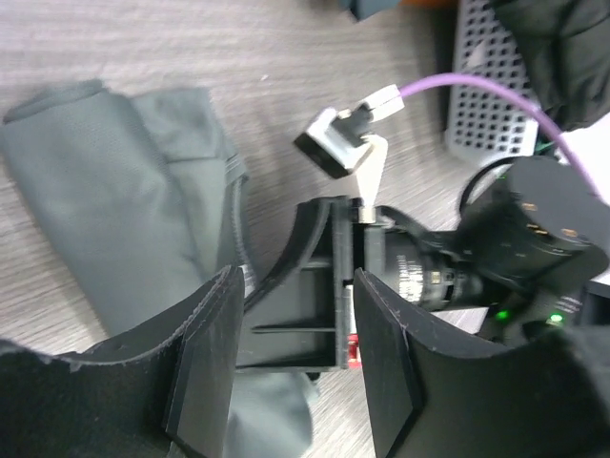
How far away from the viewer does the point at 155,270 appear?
0.191 meters

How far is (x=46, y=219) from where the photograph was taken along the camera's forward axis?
0.568ft

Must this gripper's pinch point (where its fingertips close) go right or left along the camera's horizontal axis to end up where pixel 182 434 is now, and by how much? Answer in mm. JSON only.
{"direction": "left", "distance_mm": 21}

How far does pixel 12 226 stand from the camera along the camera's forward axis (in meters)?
0.178

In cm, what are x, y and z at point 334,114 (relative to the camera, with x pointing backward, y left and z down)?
(-22.7, -1.7, -7.1)

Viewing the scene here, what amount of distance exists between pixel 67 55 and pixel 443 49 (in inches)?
16.67

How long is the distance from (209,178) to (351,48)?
7.84 inches

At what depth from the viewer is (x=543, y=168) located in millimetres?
193

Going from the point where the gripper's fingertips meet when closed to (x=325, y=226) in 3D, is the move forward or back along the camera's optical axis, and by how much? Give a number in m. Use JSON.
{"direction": "forward", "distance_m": 0.068}

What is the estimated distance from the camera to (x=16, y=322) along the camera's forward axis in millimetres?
179

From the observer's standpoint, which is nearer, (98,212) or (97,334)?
(98,212)

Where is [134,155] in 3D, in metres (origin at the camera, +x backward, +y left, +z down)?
(-0.182, 0.084, -0.037)

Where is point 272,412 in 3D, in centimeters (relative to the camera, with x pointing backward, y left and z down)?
(-21.9, 2.0, 10.7)

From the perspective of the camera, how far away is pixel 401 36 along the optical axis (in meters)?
0.401

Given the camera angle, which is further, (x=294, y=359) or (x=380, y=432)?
(x=294, y=359)

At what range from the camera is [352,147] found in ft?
0.753

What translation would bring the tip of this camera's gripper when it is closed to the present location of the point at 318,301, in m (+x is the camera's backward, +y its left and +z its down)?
(-0.073, -0.011, 0.024)

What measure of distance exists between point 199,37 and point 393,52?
22.7 centimetres

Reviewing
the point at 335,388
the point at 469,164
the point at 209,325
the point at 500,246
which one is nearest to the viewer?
the point at 209,325

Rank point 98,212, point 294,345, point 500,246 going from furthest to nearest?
1. point 294,345
2. point 500,246
3. point 98,212

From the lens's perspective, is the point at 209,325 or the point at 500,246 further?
the point at 500,246

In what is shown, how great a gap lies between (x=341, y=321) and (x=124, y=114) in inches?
6.21

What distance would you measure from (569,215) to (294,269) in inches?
5.58

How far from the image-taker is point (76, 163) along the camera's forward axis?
169 millimetres

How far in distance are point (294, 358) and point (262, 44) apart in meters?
0.223

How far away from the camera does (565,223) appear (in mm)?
178

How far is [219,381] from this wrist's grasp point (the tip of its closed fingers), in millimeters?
54
